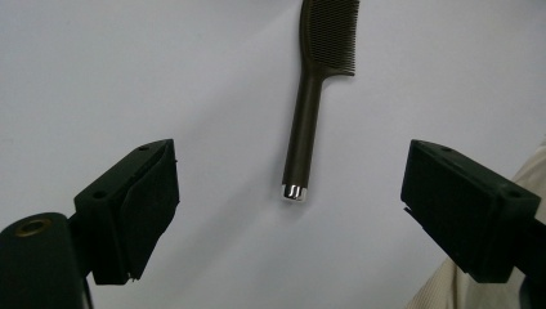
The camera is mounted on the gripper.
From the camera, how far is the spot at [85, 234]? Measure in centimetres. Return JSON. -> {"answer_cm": 6.7}
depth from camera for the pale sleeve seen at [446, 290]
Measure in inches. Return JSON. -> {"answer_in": 7.9}
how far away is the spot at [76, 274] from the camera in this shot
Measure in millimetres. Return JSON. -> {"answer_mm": 51}
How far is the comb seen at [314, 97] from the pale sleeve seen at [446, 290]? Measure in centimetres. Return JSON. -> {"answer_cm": 17.2}
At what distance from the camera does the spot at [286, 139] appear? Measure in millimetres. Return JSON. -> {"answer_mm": 226}
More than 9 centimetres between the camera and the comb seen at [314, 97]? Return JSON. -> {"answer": true}
